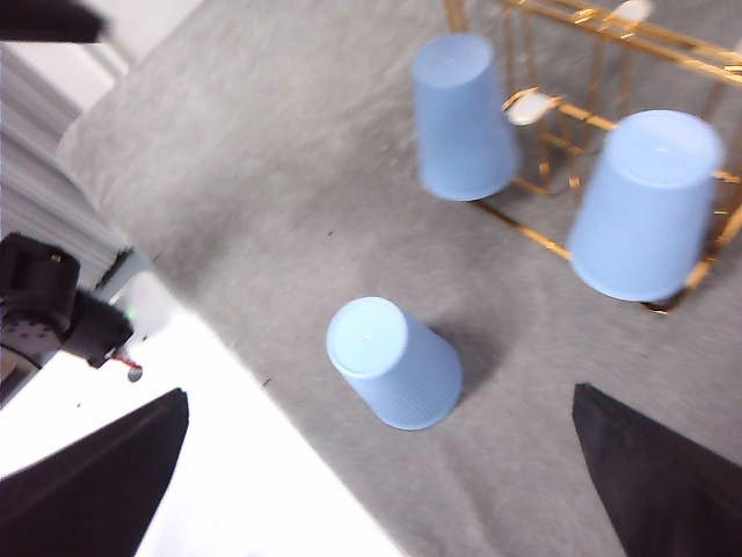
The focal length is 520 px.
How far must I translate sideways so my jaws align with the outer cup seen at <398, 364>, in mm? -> 11 mm to the right.
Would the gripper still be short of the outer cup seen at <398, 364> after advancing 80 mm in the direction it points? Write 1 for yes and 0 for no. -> 1
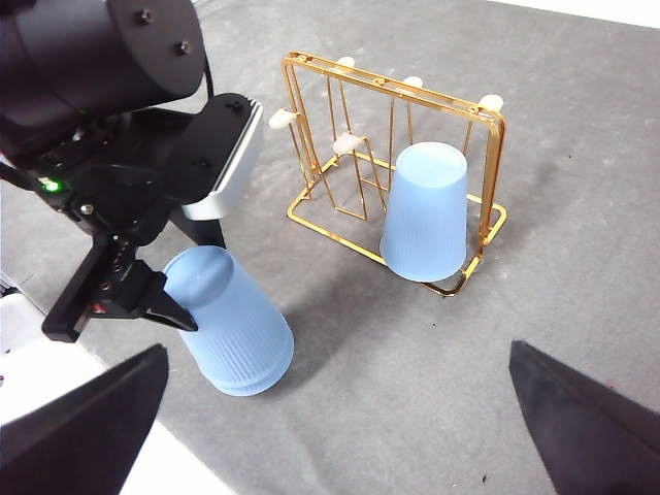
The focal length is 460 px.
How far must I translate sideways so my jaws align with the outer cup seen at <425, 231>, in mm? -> 71 mm to the right.
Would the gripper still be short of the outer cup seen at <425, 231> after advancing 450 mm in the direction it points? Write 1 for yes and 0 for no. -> 0
